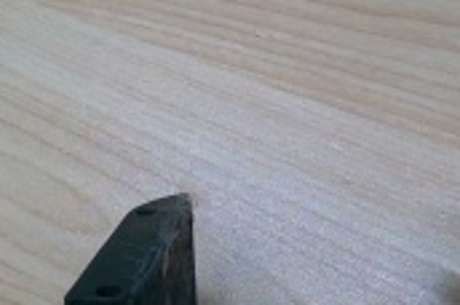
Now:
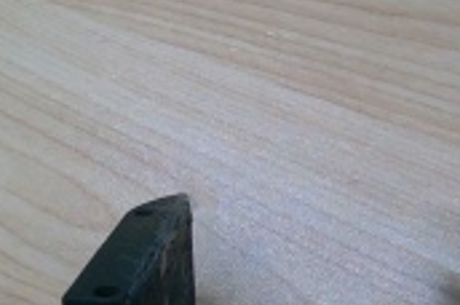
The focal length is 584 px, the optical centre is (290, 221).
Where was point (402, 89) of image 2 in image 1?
[394, 89]
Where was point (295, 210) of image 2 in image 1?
[287, 211]
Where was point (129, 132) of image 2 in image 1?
[121, 134]
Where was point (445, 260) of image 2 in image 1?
[438, 260]
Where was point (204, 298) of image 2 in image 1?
[198, 300]
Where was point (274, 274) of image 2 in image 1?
[266, 275]
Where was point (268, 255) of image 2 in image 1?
[261, 256]
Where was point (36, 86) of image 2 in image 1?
[26, 90]
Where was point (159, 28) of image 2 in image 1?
[150, 30]
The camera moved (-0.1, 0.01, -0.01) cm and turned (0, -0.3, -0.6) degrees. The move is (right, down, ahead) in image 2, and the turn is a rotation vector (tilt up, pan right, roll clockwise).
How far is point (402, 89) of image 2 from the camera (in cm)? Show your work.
Match in image 1: (394, 89)
Lens distortion: small
With the camera's turn undone = (394, 89) rotated by (0, 0.3, 0.6) degrees = (399, 90)
Parallax in x = 399 - 402 = -3 px, too small to triangulate
Depth by eye ≈ 13.5 cm
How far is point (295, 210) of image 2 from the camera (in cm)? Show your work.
Match in image 1: (287, 211)
Lens distortion: small
With the camera's turn undone = (287, 211) rotated by (0, 0.3, 0.6) degrees = (290, 211)
Parallax in x = 290 - 295 = -5 px, too small to triangulate
Depth by eye ≈ 11.9 cm
